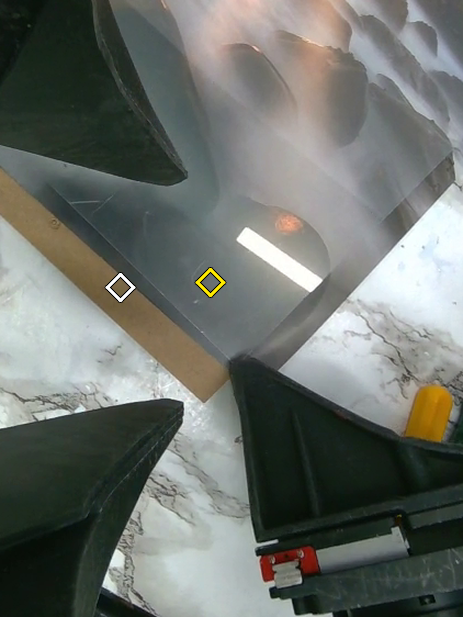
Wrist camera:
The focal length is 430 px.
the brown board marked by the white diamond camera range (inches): 8.0
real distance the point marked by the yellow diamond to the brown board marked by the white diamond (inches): 1.7
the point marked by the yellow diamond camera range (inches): 8.3
